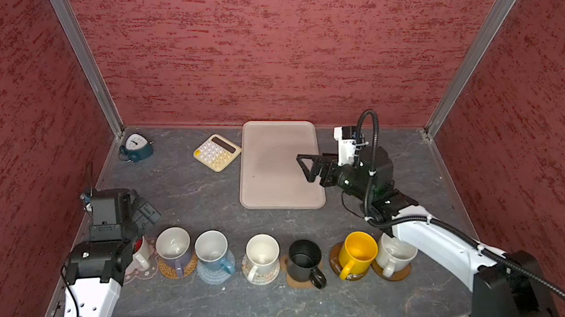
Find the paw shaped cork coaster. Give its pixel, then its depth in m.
(292, 284), 0.871 m
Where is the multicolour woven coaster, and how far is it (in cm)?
(261, 278), 87.5 cm
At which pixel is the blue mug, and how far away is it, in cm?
(211, 247), 88.7 cm
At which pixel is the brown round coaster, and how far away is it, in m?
(398, 276), 0.869 m
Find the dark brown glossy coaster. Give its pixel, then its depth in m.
(334, 257), 0.915 m
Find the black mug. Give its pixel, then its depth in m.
(304, 255), 0.901 m
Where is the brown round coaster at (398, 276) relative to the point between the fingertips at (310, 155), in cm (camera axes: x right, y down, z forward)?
23.7, 32.2, 2.9
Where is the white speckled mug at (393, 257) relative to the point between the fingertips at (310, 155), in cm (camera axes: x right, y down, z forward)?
20.1, 25.3, -2.6
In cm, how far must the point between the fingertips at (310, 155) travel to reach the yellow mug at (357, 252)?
30.5
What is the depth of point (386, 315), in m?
0.825
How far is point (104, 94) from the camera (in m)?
1.137
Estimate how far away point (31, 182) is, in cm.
81.4
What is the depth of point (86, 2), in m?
0.911
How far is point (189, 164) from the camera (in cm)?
114.1
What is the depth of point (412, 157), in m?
1.159
